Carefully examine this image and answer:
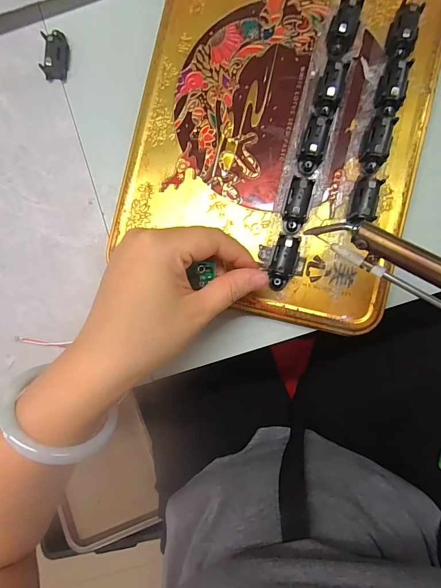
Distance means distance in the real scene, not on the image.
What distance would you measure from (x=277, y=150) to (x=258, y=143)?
13 mm

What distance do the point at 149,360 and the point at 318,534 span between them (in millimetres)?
246

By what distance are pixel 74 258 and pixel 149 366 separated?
0.125m

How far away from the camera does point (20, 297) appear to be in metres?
0.262

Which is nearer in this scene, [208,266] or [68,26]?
[208,266]

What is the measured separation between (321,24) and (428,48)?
0.233ft

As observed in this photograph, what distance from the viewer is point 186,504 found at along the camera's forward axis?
1.195 feet

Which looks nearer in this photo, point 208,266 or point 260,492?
point 208,266

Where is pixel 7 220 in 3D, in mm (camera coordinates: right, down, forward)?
(-166, -57, 265)

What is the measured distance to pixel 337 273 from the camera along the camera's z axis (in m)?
0.223

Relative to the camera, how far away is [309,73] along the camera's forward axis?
0.749 ft

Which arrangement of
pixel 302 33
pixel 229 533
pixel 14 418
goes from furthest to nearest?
pixel 229 533, pixel 302 33, pixel 14 418

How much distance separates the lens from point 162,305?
170 millimetres

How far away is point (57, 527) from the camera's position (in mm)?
768

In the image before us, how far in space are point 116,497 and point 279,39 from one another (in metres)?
0.919

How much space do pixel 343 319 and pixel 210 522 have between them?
249 mm

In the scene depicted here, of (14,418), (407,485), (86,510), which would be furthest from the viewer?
(86,510)

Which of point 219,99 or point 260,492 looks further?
point 260,492

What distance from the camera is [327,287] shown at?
0.737ft

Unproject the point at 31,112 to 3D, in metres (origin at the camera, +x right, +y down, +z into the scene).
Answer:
(-0.146, -0.140, 0.263)

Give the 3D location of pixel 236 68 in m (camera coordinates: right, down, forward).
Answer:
(0.011, -0.154, 0.233)

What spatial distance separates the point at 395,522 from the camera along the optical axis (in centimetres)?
31.2

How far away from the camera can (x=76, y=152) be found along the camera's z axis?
0.259 metres
